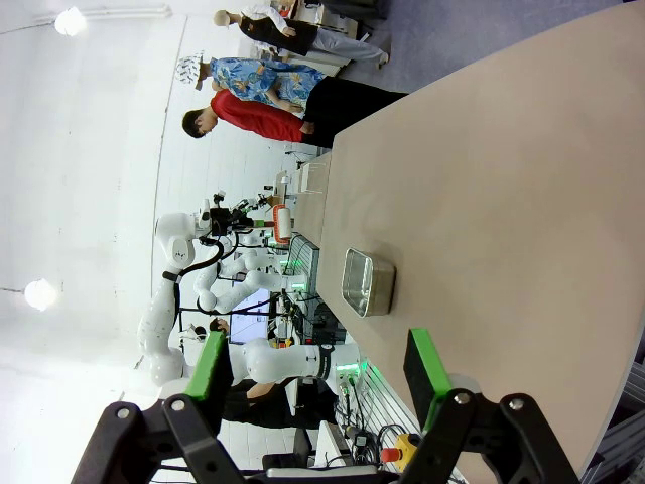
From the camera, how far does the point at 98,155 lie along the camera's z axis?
3659 millimetres

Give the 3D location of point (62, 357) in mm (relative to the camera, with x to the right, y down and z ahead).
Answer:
(-3263, 1371, 3543)

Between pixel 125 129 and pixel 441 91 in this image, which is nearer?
pixel 441 91

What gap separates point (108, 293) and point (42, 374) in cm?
132.7

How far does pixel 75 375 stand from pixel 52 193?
2208 millimetres

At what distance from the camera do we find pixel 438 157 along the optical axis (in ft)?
1.971

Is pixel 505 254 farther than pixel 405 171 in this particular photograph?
No

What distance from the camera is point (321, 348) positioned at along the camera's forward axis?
122.9 centimetres

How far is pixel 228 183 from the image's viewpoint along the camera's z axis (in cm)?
411.3

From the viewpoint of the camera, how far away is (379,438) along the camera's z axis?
100.2 cm

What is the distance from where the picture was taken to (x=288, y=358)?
1.159 metres

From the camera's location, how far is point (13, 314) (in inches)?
138.22

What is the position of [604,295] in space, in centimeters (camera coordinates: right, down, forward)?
(26.4, 4.6, 27.1)

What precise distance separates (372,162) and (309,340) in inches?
63.05

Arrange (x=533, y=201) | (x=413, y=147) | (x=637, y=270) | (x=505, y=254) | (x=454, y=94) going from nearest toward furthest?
1. (x=637, y=270)
2. (x=533, y=201)
3. (x=505, y=254)
4. (x=454, y=94)
5. (x=413, y=147)

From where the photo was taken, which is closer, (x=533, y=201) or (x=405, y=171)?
(x=533, y=201)

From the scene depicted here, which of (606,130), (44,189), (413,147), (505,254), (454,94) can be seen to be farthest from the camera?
(44,189)

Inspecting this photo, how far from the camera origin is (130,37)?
3561 mm

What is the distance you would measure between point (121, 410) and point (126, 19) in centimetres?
516.4

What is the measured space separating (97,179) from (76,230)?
2.194ft

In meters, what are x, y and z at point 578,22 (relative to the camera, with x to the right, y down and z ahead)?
(0.291, -0.257, 0.284)

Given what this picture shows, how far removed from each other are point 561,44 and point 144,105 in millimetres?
4425

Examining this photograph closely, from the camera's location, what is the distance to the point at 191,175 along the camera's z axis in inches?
156.91
